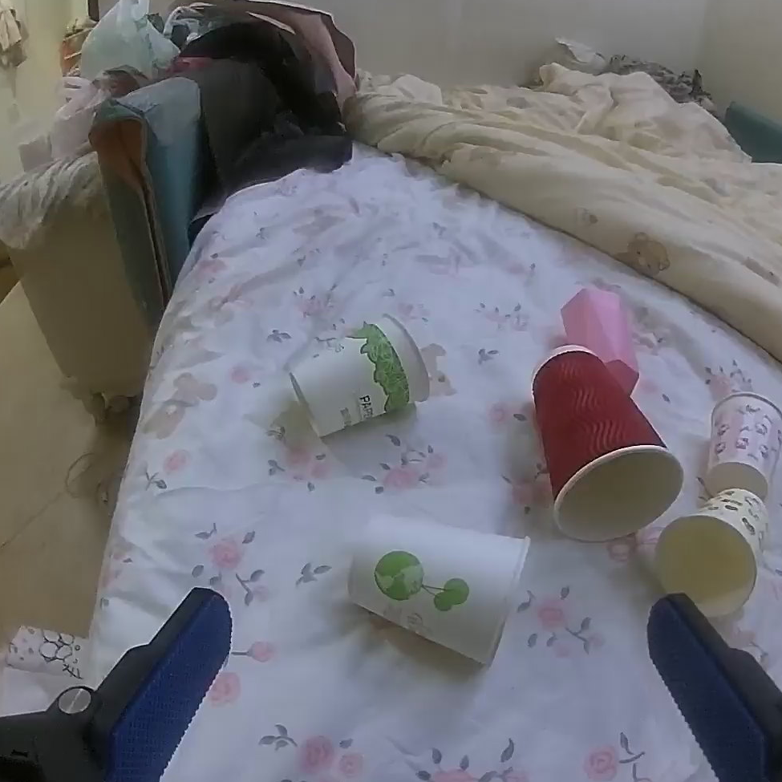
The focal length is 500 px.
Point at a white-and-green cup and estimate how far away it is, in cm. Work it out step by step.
Location: (358, 381)
Endpoints: (299, 400), (419, 351)
Apparent size = sqrt((419 - 299)**2 + (400 - 351)**2) = 130 px
True size ~ 8.7 cm
Depth = focal length * true size / apparent size = 500 * 8.7 / 130 = 33.5 cm
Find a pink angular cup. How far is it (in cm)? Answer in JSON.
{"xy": [596, 327], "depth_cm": 40.6}
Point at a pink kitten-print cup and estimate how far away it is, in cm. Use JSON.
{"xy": [745, 441], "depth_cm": 32.2}
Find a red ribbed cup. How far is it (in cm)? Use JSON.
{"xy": [599, 447], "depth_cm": 27.4}
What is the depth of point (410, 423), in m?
0.37
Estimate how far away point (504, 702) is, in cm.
24.1
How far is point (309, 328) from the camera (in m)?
0.43
